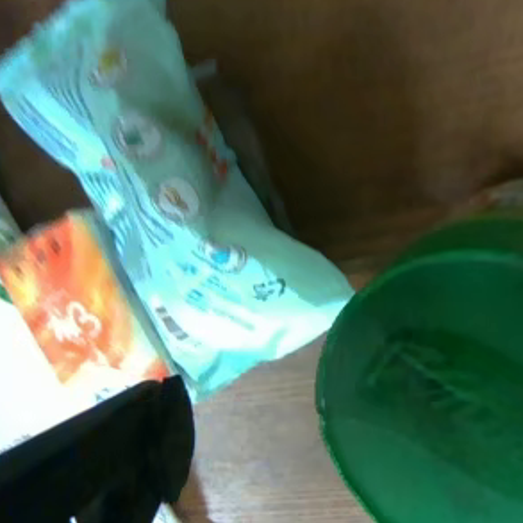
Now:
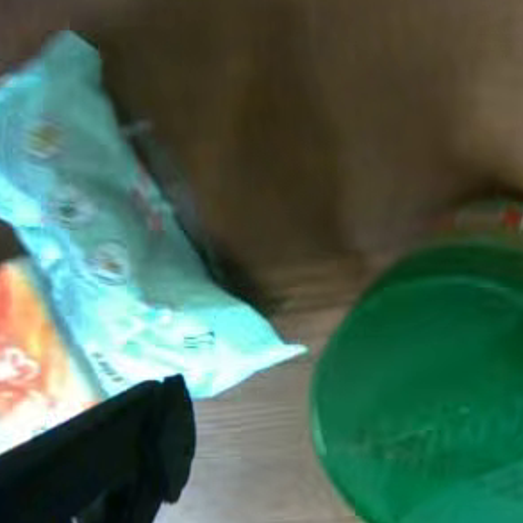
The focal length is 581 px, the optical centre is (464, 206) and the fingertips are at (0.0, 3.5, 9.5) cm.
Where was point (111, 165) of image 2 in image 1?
[176, 95]
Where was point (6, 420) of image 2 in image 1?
[69, 381]
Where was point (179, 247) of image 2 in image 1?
[245, 193]
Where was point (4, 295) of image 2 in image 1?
[67, 247]
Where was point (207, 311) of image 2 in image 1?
[277, 256]
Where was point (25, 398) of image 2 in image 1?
[88, 358]
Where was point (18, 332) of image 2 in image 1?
[81, 287]
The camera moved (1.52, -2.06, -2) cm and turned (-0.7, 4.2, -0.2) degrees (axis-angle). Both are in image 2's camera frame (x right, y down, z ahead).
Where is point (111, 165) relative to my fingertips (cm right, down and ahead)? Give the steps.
Match in image 1: (176, 95)
Lens distortion: small
Without the rotation = (176, 95) rotated by (0.7, -4.2, 0.2) degrees = (120, 82)
Disparity in y = 82 - 165 = -83 px
Pixels from centre = 82 - 206 = -124 px
Depth = (focal length × move down - pixels from centre × move ahead) / disparity = (581 × (-2.06) - (-124) × (-2)) / (-83) = (-1196.86 - 248) / (-83) = -1444.86 / (-83) = 17.4 cm
Right of the camera = (x - centre x) × depth / focal length = (111 - 464) × 17.4 / 581 = -10.6 cm
Down from the camera = (y - centre y) × depth / focal length = (165 - 206) × 17.4 / 581 = -1.2 cm
Offset = (right, down, depth) - fingertips = (-10.6, -1.2, 17.4) - (0.0, 3.5, 9.5) = (-10.6, -4.7, 7.9) cm
Between the fingers? no
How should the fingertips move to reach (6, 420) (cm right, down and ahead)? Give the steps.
Match in image 1: (69, 381)
Lens distortion: small
Without the rotation = (69, 381) rotated by (0.7, -4.2, 0.2) degrees = (4, 381)
Disparity in y = 381 - 420 = -39 px
Pixels from centre = 381 - 206 = 175 px
Depth = (focal length × move down - pixels from centre × move ahead) / disparity = (581 × (-2.06) - 175 × (-2)) / (-39) = (-1196.86 - (-350)) / (-39) = -846.86 / (-39) = 21.7 cm
Right of the camera ≈ -17.3 cm
Down from the camera ≈ 8.1 cm
Offset = (right, down, depth) - fingertips = (-17.3, 8.1, 21.7) - (0.0, 3.5, 9.5) = (-17.3, 4.6, 12.2) cm
Between the fingers? no
